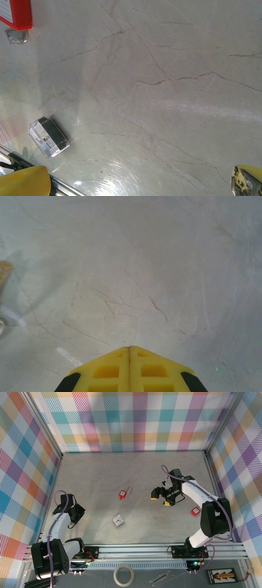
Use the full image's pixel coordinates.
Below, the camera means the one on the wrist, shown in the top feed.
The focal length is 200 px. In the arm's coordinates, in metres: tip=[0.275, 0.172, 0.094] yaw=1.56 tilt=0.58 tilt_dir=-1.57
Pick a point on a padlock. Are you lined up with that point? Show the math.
Padlock: at (11, 4)
Going straight down, the gripper lands at: (198, 104)
Offset right in the picture ≈ -0.206 m
Offset up in the picture ≈ 0.074 m
Picture right, in the arm's axes = (cos(yaw), sin(yaw)) = (cos(1.56), sin(1.56)) = (0.011, 1.000)
Picture up, in the arm's axes = (-sin(yaw), cos(yaw)) = (-1.000, 0.011)
Move = offset right * picture right + offset up * picture up = -0.206 * (0.011, 1.000) + 0.074 * (-1.000, 0.011) = (-0.076, -0.205) m
New position = tip + move = (0.275, 0.172) + (-0.076, -0.205) = (0.199, -0.033) m
Length of the move = sqrt((-0.076)^2 + (-0.205)^2) = 0.219 m
Lined up (within 0.02 m)? 0.219 >= 0.02, so no
